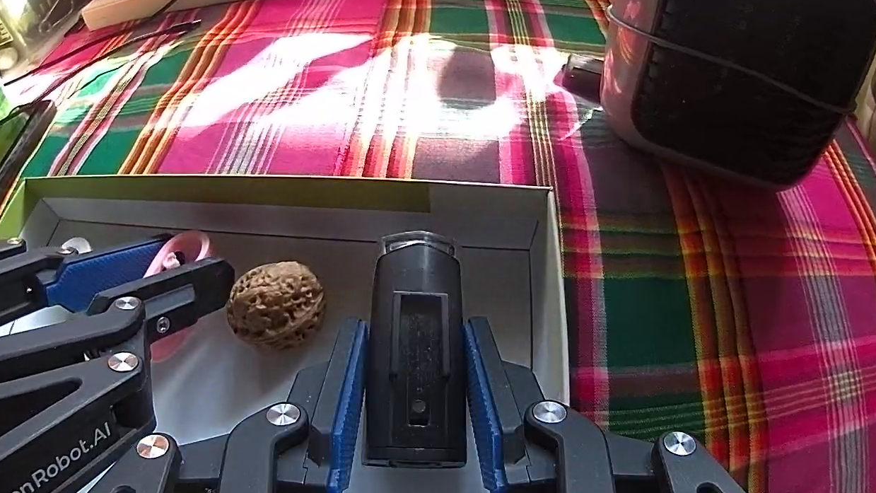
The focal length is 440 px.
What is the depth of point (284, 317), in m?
0.123
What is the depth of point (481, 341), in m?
0.104
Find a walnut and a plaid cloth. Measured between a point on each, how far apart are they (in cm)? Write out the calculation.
Walnut: at (277, 303), depth ~ 12.2 cm
Plaid cloth: at (768, 326), depth ~ 12.7 cm
Difference in the image plane ~ 18.4 cm
Depth difference = 12.7 - 12.2 = 0.5 cm
Distance = sqrt(difference in the image plane**2 + depth difference**2) = sqrt(18.4**2 + 0.5**2) = 18.4 cm
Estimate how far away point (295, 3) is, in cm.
28.5
